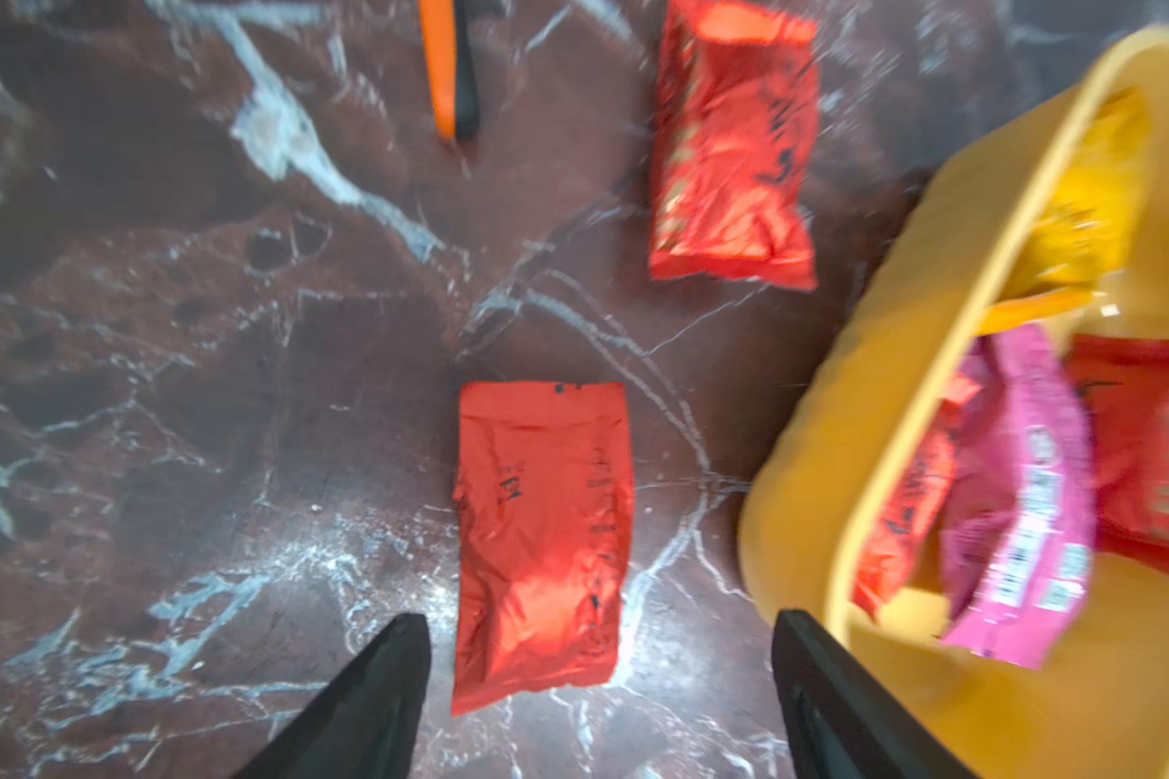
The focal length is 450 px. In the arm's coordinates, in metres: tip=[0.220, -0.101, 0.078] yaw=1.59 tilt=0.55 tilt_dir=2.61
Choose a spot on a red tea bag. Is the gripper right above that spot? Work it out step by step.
Red tea bag: at (544, 450)
Where the gripper would land: (558, 555)
Offset right in the image ≈ -0.002 m
Offset up in the image ≈ 0.028 m
Image right, in the arm's axes = (cos(yaw), sin(yaw)) = (cos(1.59), sin(1.59)) = (-0.019, 1.000)
Image up, in the arm's axes = (-sin(yaw), cos(yaw)) = (-1.000, -0.019)
Move = offset right × image right + offset up × image up = -0.002 × (-0.019, 1.000) + 0.028 × (-1.000, -0.019) = (-0.028, -0.003) m
Target = tip + move = (0.220, -0.101) + (-0.028, -0.003) = (0.192, -0.104) m
Distance to move = √((-0.028)² + (-0.003)²) = 0.028 m
Lined up (within 0.02 m)? 0.028 ≥ 0.02, so no
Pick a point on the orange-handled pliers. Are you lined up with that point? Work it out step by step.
Orange-handled pliers: at (451, 70)
Where the gripper would land: (558, 555)
Offset right in the image ≈ -0.029 m
Offset up in the image ≈ 0.134 m
Image right, in the arm's axes = (cos(yaw), sin(yaw)) = (cos(1.59), sin(1.59)) = (-0.019, 1.000)
Image up, in the arm's axes = (-sin(yaw), cos(yaw)) = (-1.000, -0.019)
Move = offset right × image right + offset up × image up = -0.029 × (-0.019, 1.000) + 0.134 × (-1.000, -0.019) = (-0.133, -0.032) m
Target = tip + move = (0.220, -0.101) + (-0.133, -0.032) = (0.087, -0.133) m
Distance to move = √((-0.133)² + (-0.032)²) = 0.137 m
Lined up (within 0.02 m)? 0.137 ≥ 0.02, so no
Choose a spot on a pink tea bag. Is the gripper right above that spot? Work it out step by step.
Pink tea bag: at (1019, 523)
Where the gripper would land: (558, 555)
Offset right in the image ≈ 0.167 m
Offset up in the image ≈ -0.001 m
Image right, in the arm's axes = (cos(yaw), sin(yaw)) = (cos(1.59), sin(1.59)) = (-0.019, 1.000)
Image up, in the arm's axes = (-sin(yaw), cos(yaw)) = (-1.000, -0.019)
Move = offset right × image right + offset up × image up = 0.167 × (-0.019, 1.000) + (-0.001) × (-1.000, -0.019) = (-0.002, 0.167) m
Target = tip + move = (0.220, -0.101) + (-0.002, 0.167) = (0.218, 0.066) m
Distance to move = √((-0.002)² + 0.167²) = 0.167 m
Lined up (within 0.02 m)? 0.167 ≥ 0.02, so no
